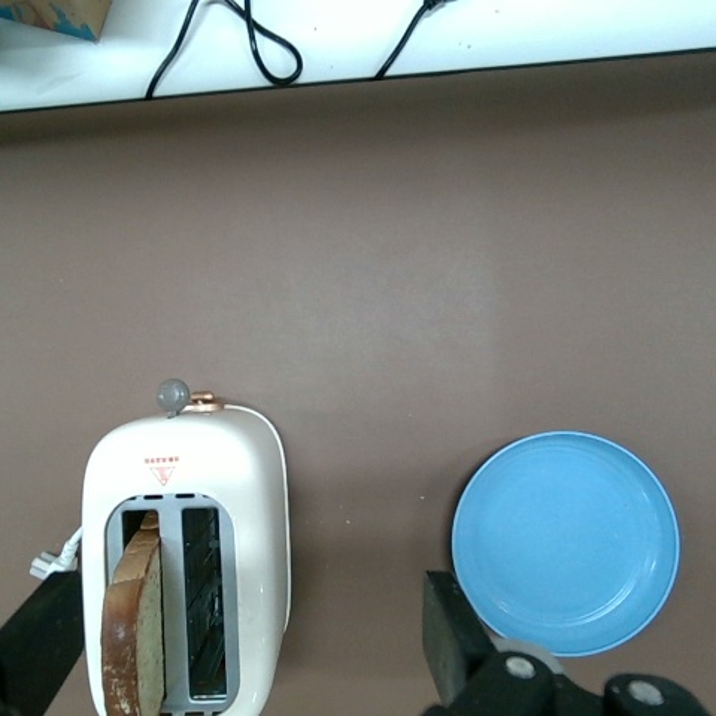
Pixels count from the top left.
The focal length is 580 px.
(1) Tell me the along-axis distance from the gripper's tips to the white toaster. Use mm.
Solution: 226 millimeters
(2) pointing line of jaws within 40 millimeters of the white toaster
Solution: No
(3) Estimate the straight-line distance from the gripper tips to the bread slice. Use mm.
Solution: 196 millimeters
